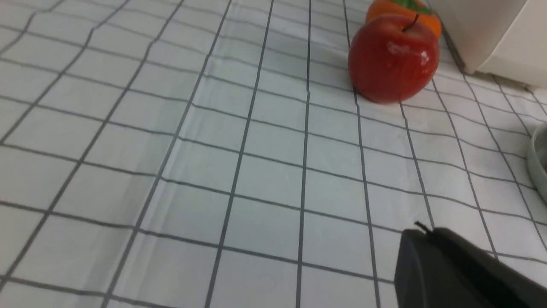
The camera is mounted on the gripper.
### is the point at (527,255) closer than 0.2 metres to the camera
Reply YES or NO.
NO

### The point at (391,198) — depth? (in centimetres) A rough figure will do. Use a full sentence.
The point at (391,198) lies at roughly 27 centimetres from the camera.

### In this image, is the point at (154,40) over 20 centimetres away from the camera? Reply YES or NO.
YES

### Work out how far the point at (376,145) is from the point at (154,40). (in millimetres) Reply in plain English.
Straight-line distance, the point at (376,145) to the point at (154,40): 200 millimetres.

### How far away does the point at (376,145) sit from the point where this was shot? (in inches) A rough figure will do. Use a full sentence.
Along the camera's viewing axis, the point at (376,145) is 12 inches out.

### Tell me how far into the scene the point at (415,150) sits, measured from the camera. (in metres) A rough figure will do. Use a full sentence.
Looking through the camera, the point at (415,150) is about 0.31 metres away.

